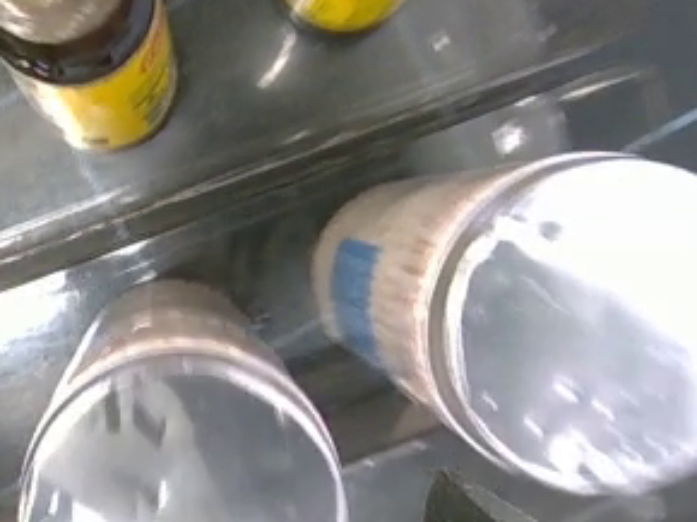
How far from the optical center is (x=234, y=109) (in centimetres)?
30.0

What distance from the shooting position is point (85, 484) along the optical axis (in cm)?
14.9

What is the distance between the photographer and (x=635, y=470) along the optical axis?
6.64 inches

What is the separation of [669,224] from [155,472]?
93 mm

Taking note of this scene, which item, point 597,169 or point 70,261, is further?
point 70,261

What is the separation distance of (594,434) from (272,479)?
5.5 cm

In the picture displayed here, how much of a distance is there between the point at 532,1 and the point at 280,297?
0.120 meters

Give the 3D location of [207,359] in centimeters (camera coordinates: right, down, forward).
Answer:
(-2.4, 1.7, 15.7)

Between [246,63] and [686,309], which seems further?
[246,63]

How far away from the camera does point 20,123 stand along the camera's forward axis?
0.945 feet

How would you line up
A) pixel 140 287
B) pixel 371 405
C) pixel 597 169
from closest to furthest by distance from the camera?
1. pixel 597 169
2. pixel 140 287
3. pixel 371 405

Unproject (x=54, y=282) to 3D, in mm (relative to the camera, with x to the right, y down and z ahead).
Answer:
(-94, 6, 293)

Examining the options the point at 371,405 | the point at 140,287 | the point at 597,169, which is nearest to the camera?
the point at 597,169

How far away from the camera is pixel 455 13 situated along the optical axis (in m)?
0.311

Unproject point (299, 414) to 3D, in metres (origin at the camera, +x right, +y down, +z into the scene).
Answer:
(-0.008, 0.026, 0.158)

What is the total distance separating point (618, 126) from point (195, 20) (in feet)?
0.453

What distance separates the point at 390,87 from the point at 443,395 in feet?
0.521

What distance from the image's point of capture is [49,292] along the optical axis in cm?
29.3

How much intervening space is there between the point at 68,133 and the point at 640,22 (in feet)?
0.600

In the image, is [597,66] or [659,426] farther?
[597,66]

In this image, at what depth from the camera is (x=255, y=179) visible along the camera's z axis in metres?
0.303

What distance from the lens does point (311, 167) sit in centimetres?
30.6

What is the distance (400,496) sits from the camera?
318 mm
